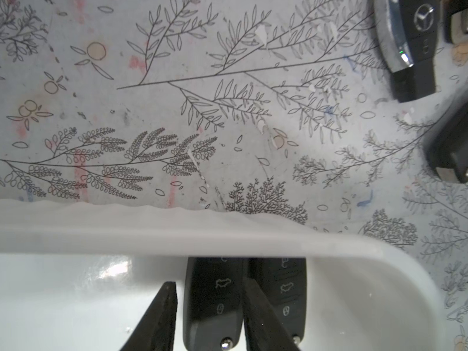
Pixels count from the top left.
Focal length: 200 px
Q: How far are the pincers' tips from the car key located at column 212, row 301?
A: 10mm
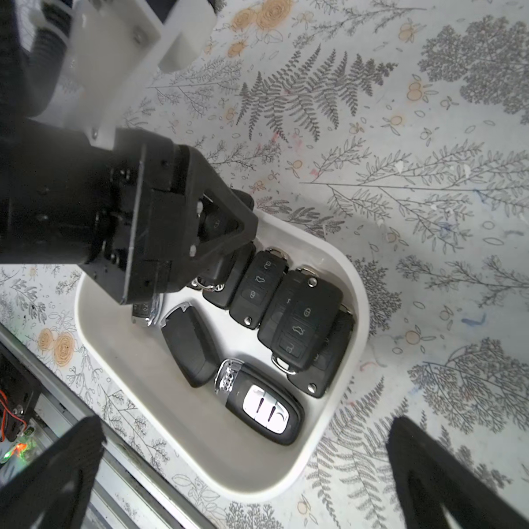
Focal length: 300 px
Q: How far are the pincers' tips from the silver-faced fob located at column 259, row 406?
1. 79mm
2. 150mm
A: 2. 150mm
